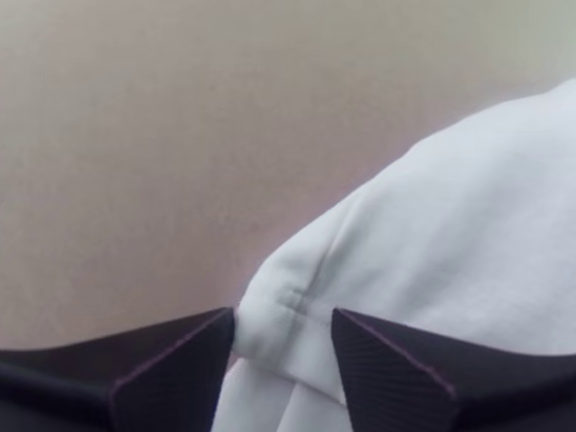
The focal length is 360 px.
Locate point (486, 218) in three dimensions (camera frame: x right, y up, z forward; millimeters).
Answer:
(56, 0, 92)

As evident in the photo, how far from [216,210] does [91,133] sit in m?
0.060

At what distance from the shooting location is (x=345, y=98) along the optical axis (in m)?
0.135

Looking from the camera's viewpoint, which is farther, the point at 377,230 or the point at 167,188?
the point at 167,188

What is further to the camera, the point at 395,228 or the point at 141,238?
the point at 141,238

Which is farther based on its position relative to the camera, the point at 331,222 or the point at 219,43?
the point at 219,43

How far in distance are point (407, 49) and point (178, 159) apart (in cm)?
10.6

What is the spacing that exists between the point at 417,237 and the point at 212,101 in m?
0.088

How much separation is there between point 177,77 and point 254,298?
88 mm

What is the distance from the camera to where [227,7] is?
13.3 cm

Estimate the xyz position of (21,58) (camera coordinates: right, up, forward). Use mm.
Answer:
(-123, 75, 123)

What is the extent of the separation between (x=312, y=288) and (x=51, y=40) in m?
0.154

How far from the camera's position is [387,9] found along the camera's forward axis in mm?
140

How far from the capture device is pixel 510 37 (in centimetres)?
14.7

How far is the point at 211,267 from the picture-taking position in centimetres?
12.6

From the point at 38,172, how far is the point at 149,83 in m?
0.059

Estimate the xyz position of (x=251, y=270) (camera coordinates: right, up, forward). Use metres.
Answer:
(-0.013, -0.019, 0.127)

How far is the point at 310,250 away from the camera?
10.7 centimetres

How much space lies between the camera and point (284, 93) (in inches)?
5.23

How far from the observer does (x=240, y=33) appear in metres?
0.133

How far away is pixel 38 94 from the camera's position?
123 millimetres
